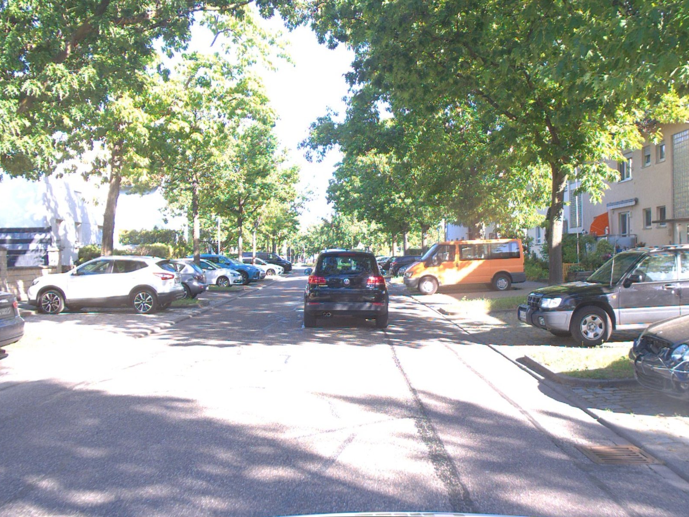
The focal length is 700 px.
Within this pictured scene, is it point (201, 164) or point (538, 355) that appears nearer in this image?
point (538, 355)

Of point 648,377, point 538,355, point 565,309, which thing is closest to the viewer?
point 648,377

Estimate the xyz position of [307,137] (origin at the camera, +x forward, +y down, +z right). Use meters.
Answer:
(31.88, -5.27, -1.69)

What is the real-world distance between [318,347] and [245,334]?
311 centimetres

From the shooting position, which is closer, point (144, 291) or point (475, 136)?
point (144, 291)

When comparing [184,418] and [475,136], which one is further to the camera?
[475,136]

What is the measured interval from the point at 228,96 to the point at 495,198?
37.6ft

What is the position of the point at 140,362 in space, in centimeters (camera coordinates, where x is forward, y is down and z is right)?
(1067, 150, -308)

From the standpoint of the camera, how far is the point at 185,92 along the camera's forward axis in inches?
966

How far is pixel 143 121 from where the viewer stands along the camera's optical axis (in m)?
23.1

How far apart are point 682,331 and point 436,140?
70.8ft

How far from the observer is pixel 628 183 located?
33.8 metres

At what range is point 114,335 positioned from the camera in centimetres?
1405

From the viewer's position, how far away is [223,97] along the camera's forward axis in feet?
87.3

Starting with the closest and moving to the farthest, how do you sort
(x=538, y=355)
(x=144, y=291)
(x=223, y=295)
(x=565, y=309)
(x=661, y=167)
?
(x=538, y=355) < (x=565, y=309) < (x=144, y=291) < (x=223, y=295) < (x=661, y=167)

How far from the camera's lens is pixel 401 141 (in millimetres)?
31599

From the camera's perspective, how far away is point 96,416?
272 inches

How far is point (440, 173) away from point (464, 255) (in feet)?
13.4

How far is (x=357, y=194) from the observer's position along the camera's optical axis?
53.5 meters

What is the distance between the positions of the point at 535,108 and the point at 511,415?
42.5ft

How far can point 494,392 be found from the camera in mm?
7847

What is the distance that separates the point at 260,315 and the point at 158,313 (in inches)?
136

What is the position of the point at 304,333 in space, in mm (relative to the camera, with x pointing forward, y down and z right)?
(13545, 1380, -773)
